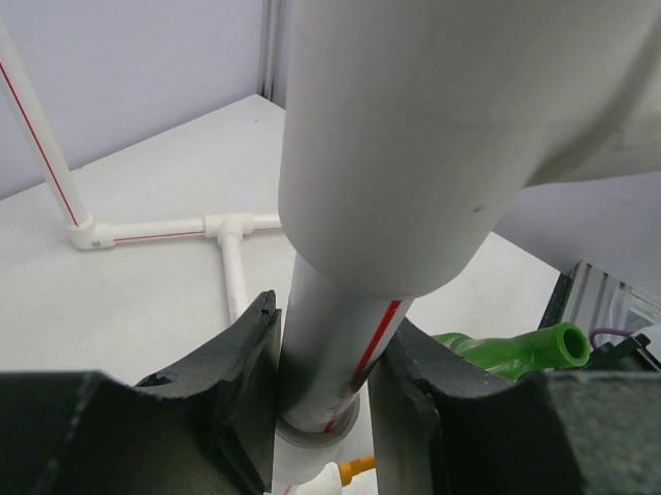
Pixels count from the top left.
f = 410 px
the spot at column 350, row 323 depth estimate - 9 centimetres.
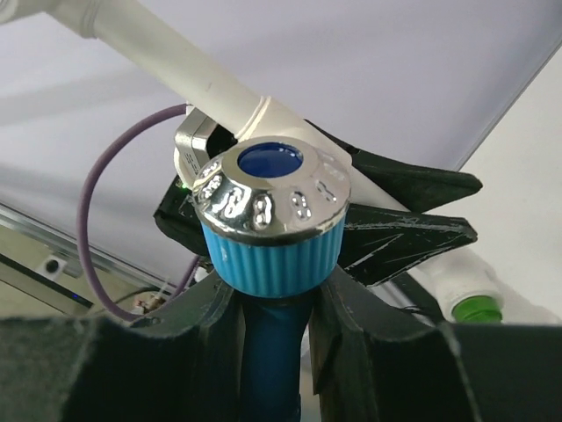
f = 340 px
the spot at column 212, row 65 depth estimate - 17 centimetres.
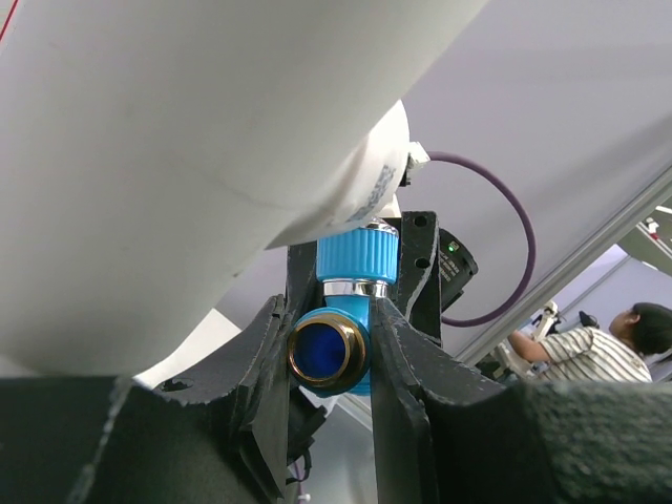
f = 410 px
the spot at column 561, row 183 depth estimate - 65 centimetres.
